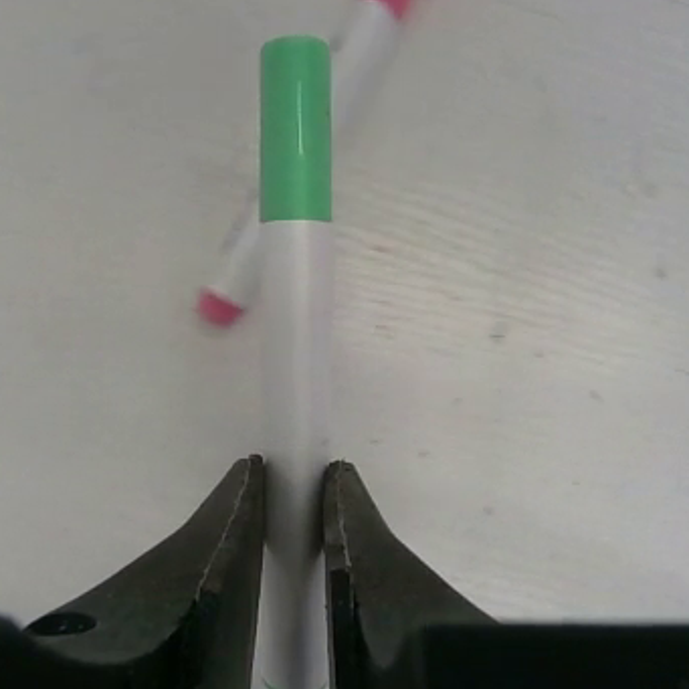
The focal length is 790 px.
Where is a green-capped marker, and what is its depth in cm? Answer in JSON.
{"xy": [296, 170], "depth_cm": 13.1}
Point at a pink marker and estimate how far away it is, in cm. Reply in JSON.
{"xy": [366, 39], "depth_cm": 20.4}
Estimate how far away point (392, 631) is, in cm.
7.4
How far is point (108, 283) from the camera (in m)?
0.215
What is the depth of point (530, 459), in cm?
21.7
